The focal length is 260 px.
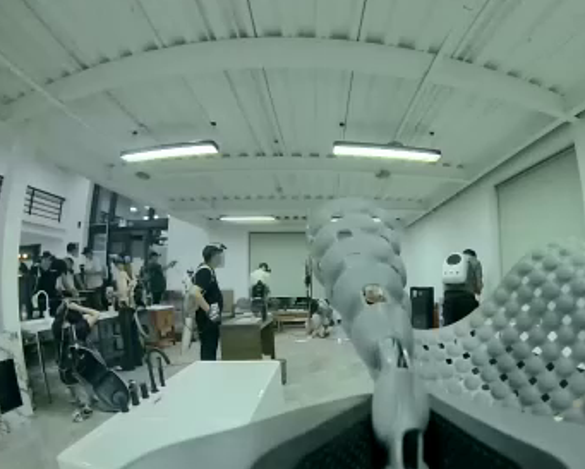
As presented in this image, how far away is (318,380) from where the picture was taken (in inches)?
110.55

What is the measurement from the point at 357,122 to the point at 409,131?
22.48 inches

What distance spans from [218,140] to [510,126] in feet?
10.716

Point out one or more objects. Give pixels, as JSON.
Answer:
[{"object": "bathtub", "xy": [174, 409]}]

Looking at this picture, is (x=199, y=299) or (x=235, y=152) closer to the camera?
(x=199, y=299)

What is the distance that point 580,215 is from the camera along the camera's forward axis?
56.84 inches

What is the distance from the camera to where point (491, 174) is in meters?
2.761

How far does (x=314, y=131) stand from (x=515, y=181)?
8.361 feet

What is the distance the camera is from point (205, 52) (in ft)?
5.694

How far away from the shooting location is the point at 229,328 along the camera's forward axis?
2795mm

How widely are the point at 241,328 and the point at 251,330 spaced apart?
4.38 inches

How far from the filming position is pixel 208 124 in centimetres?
284.8

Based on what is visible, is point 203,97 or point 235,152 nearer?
point 203,97

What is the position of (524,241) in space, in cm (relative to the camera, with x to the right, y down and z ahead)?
(268.4, 2.3, 224.3)

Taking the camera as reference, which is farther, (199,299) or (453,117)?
(199,299)

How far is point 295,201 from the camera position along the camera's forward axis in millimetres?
5282

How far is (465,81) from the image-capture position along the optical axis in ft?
4.819

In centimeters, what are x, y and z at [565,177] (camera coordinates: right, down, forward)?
(262.1, -68.5, 162.6)
